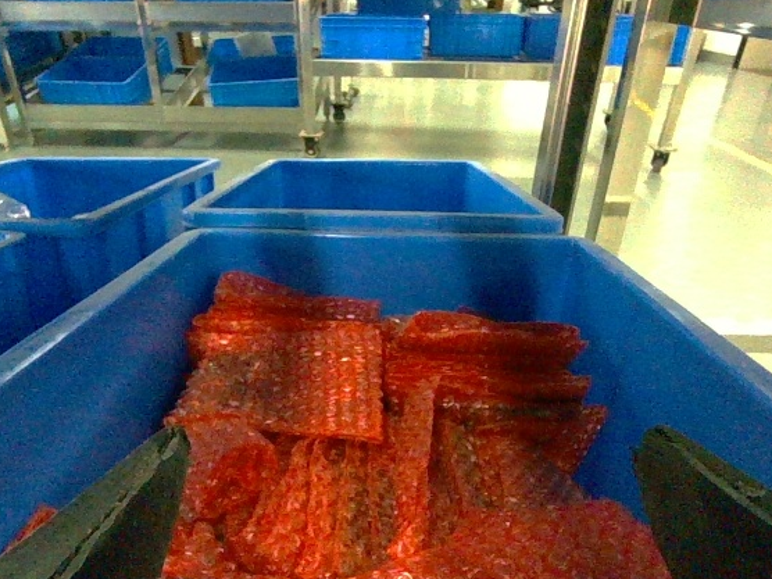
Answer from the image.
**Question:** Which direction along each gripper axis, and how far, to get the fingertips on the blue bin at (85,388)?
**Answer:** Left by 15.7 centimeters; down by 11.0 centimeters; forward by 15.6 centimeters.

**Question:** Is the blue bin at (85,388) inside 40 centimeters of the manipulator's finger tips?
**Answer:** Yes.

